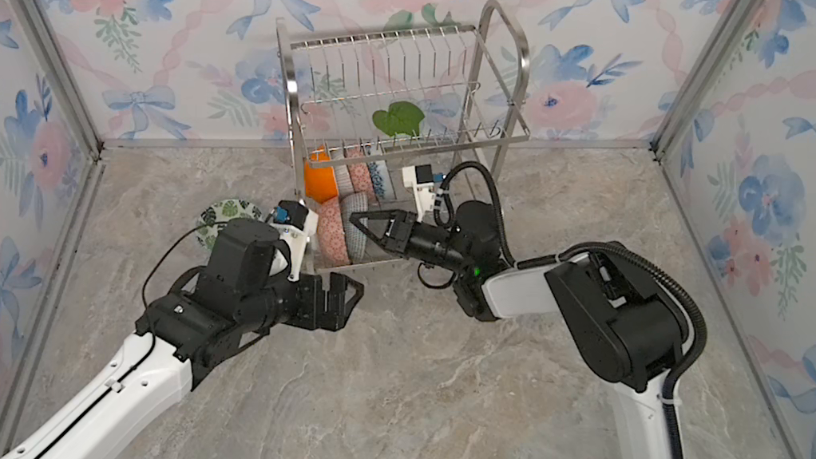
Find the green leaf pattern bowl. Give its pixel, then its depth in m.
(211, 216), 1.060 m
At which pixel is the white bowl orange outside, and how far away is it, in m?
(322, 187), 1.009 m
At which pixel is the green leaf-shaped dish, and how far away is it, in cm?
(401, 117), 88.2 cm
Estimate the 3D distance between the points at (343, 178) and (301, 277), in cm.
34.1
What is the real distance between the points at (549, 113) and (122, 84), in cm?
85.3
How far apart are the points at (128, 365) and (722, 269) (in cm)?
104.9
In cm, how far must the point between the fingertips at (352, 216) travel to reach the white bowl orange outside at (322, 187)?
10.2
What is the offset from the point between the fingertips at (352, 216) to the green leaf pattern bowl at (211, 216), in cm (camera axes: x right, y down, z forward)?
-24.9, 0.2, 12.6
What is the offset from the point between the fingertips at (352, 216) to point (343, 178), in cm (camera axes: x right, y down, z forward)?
-1.4, -6.3, 7.0
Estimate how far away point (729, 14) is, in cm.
101.4
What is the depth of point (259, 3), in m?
1.030
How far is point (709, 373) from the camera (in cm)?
92.6
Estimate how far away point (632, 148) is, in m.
1.241
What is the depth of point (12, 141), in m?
0.990
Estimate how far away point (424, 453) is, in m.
0.848
